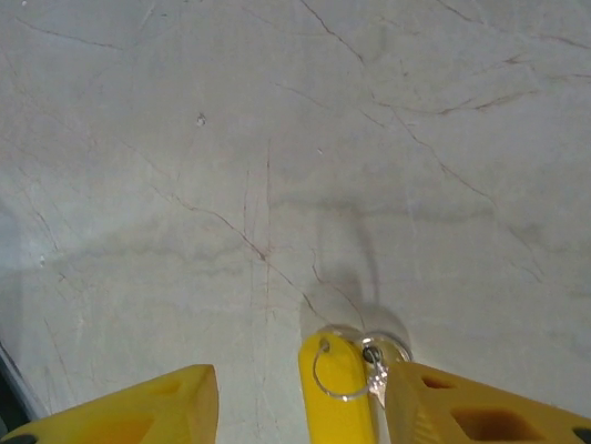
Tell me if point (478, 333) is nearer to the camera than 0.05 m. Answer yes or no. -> No.
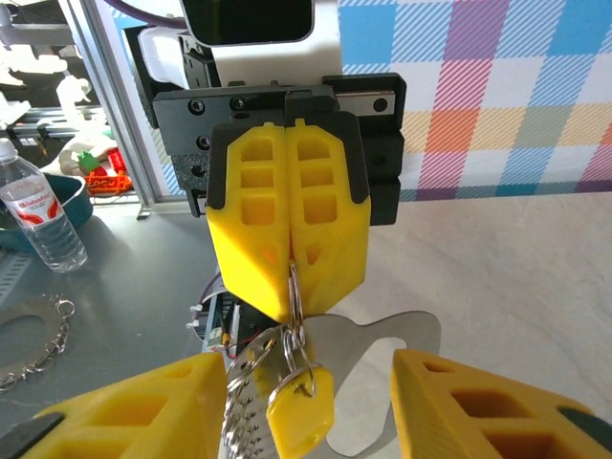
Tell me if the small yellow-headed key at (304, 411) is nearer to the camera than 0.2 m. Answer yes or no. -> Yes.
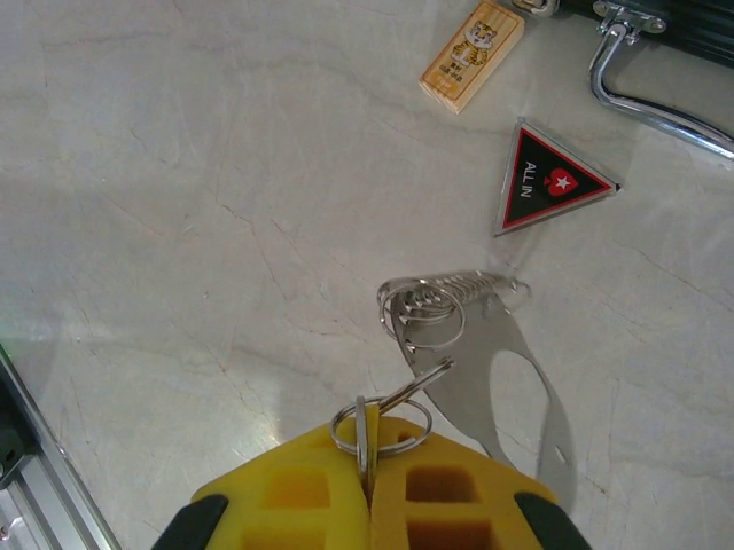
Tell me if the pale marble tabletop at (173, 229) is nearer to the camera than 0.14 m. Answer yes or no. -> No.
